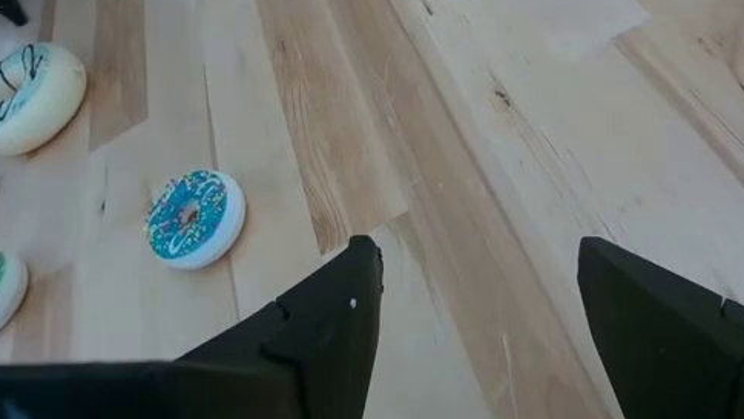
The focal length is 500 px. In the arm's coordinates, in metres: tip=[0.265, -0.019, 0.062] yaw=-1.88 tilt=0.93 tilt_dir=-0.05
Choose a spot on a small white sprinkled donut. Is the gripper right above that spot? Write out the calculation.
Small white sprinkled donut: pixel (195, 220)
Going straight down, the gripper lands at: (536, 332)
Error right in the picture ≈ -0.147 m
Error up in the picture ≈ 0.056 m
Picture right, in the arm's axes = (cos(yaw), sin(yaw)) = (cos(-1.88), sin(-1.88)) = (-0.304, -0.953)
Picture up, in the arm's axes = (-sin(yaw), cos(yaw)) = (0.953, -0.304)
Move = error right · picture right + error up · picture up = -0.147 · (-0.304, -0.953) + 0.056 · (0.953, -0.304) = (0.098, 0.123) m
Target = tip + move = (0.265, -0.019) + (0.098, 0.123) = (0.363, 0.104) m
Length of the move = √(0.098² + 0.123²) = 0.157 m
Lined up (within 0.02 m)? 0.157 ≥ 0.02, so no
